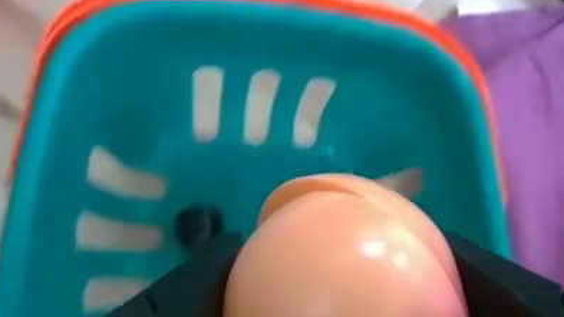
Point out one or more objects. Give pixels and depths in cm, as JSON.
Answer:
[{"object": "orange-pink toy fruit", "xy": [350, 303], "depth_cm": 7.5}]

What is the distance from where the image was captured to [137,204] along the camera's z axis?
9.36 inches

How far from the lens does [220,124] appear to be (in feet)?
0.813

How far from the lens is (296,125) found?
0.822ft

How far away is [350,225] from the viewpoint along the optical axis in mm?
82

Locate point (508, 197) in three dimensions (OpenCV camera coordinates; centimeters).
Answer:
(11.6, 2.0, 23.2)

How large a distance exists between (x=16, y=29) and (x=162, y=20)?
123 millimetres

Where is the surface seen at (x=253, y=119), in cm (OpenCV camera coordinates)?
(-1.5, -2.0, 24.9)

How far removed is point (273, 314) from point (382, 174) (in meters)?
0.167

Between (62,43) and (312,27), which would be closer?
(62,43)

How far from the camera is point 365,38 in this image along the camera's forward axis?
0.189 m

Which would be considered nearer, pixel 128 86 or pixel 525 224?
pixel 128 86

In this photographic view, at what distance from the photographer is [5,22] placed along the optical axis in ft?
0.828

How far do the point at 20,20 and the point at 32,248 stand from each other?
156 millimetres

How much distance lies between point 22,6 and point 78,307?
16.5 centimetres

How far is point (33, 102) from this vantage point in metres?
0.166

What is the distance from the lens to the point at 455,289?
83mm

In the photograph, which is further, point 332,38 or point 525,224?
point 525,224
